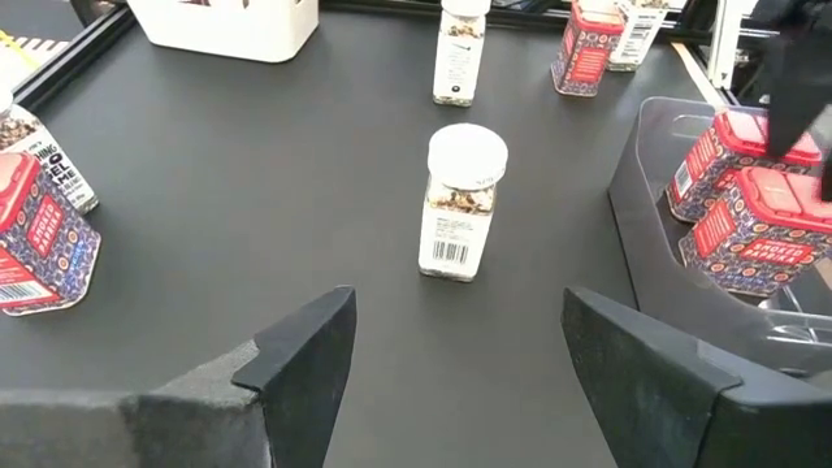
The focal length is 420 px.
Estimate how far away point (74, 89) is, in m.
0.426
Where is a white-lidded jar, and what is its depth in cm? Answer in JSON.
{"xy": [463, 202], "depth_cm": 24.6}
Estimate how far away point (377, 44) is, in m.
0.517
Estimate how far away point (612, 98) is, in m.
0.478
